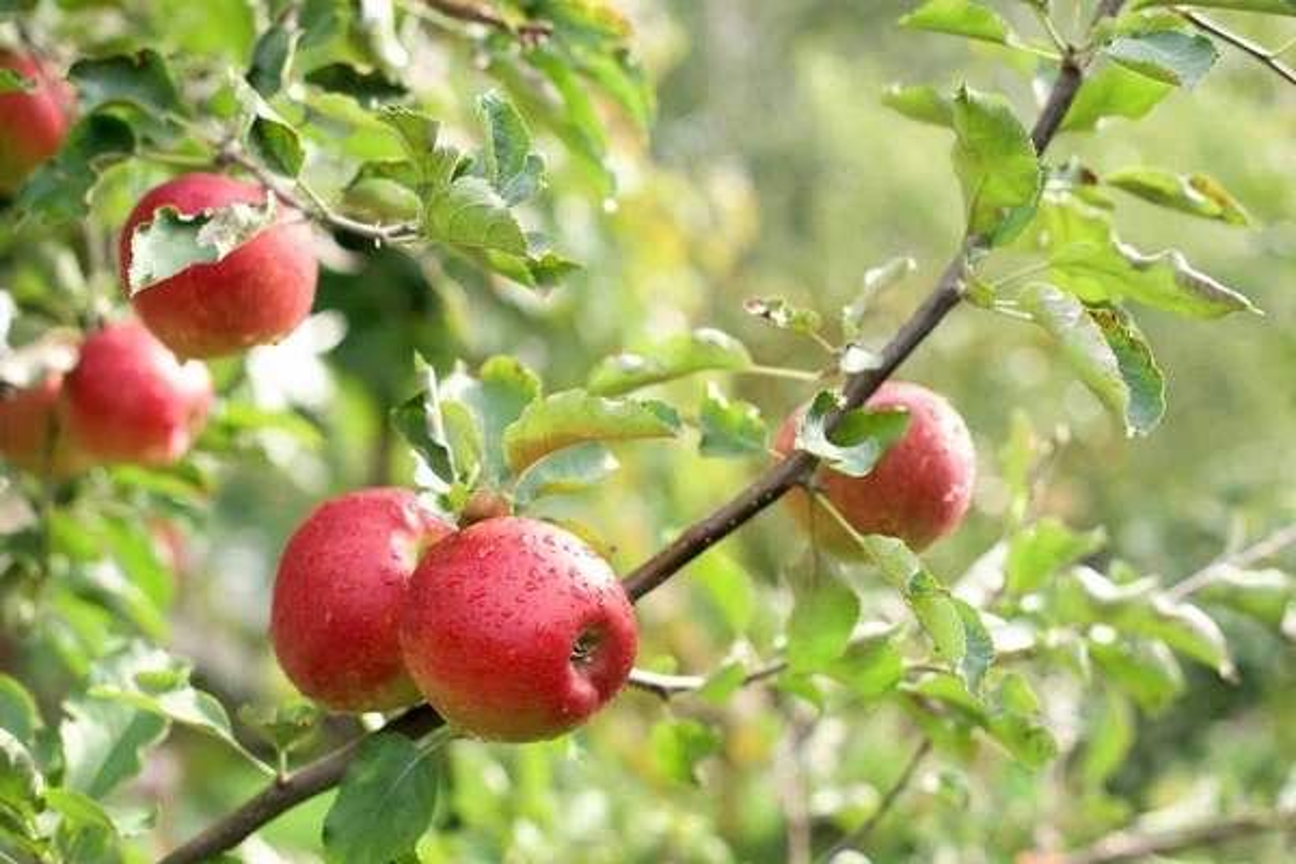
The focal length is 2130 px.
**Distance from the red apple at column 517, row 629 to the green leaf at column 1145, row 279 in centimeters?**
23.7 cm.

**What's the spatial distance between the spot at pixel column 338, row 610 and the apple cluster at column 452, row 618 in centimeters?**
5.9 cm.

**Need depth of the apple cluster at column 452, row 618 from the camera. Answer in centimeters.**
65.5 cm.

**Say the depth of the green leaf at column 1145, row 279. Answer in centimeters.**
70.3 cm.

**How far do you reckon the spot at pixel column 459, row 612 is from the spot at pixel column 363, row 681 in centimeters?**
6.7 cm.

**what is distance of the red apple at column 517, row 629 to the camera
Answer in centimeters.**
65.5 cm.

